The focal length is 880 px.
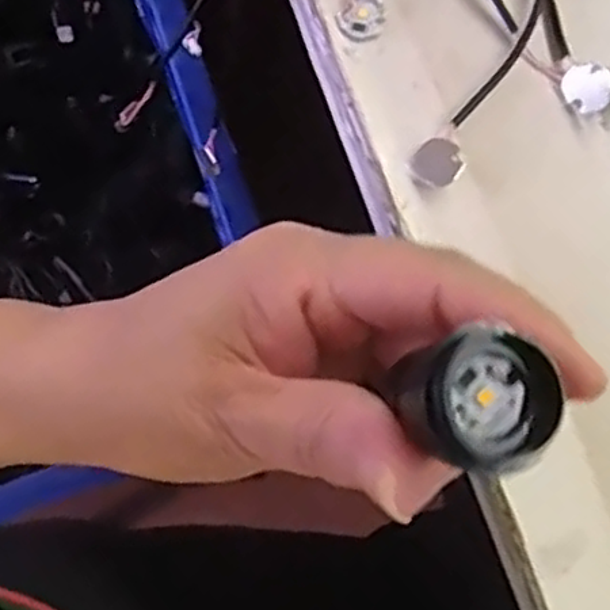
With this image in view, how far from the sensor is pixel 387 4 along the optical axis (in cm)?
27.4

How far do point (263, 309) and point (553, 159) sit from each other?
4.73 inches

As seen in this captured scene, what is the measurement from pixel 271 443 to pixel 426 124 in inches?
4.80

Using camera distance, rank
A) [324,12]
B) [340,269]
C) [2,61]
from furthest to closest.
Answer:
[2,61]
[324,12]
[340,269]

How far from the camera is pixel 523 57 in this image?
271 mm

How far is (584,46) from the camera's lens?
10.79 inches

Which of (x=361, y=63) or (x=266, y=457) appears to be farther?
(x=361, y=63)

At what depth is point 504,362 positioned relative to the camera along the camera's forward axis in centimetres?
17.1

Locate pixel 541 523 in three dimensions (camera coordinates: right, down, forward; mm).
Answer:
(67, 62, 251)

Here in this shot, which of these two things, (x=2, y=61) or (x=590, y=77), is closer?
(x=590, y=77)

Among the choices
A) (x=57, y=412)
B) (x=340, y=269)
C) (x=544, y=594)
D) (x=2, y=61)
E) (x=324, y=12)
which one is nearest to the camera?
(x=340, y=269)

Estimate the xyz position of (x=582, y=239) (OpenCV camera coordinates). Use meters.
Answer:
(0.083, -0.020, 0.264)

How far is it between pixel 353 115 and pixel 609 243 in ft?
0.284

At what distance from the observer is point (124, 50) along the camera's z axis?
0.732 meters

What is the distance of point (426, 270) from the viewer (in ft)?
0.623

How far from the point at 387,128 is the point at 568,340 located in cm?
10.9

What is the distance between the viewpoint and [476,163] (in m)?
0.265

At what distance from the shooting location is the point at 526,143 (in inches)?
10.57

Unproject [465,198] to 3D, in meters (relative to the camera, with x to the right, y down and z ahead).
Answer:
(0.048, -0.032, 0.264)

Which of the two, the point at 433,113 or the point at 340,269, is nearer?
the point at 340,269

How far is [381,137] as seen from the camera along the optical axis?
26.8 centimetres

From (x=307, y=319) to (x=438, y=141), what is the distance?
9.5 centimetres

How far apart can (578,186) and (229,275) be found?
0.123 meters
